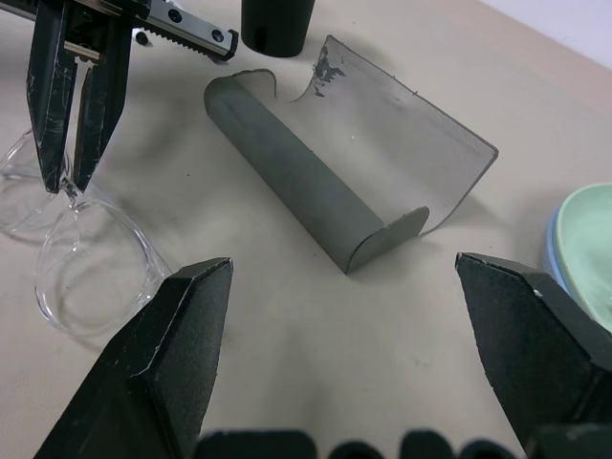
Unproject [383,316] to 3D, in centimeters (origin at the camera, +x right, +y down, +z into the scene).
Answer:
(3.7, 3.9, 16.6)

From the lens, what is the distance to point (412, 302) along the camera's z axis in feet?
0.57

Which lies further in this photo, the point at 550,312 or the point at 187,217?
the point at 187,217

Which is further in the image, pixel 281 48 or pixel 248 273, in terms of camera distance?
pixel 281 48

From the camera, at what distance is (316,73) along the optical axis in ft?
0.82

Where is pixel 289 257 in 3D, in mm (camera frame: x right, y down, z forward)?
(-5, 13, 178)

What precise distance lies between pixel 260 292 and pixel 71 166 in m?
0.10

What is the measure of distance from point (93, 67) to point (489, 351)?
0.558 ft

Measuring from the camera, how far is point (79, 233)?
16.5 centimetres

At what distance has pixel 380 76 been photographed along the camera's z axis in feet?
0.70

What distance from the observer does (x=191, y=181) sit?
0.20 meters

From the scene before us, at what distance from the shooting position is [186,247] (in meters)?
0.17

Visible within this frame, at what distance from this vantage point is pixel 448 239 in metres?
0.21

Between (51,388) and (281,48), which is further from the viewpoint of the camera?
(281,48)

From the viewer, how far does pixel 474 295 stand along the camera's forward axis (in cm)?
9.2

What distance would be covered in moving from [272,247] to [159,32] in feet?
0.38

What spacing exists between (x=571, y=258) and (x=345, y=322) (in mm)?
148

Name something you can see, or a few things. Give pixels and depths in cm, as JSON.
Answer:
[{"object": "stacked plates", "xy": [583, 254], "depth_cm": 21.8}, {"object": "cup", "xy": [277, 24], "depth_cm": 28.2}, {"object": "case", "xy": [330, 190], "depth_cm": 18.2}]
